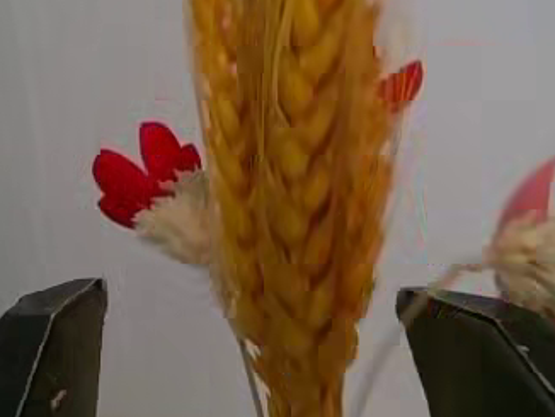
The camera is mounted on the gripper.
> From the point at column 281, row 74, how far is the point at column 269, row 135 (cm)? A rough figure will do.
It comes to 1 cm.
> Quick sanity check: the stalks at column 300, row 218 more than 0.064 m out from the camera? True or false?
True.
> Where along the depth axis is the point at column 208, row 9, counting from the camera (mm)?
115 mm or so.
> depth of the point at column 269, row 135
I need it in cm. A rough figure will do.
11 cm or so.
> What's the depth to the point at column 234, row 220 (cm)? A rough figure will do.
11 cm or so.
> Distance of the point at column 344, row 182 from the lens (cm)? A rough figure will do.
Close to 11 cm.
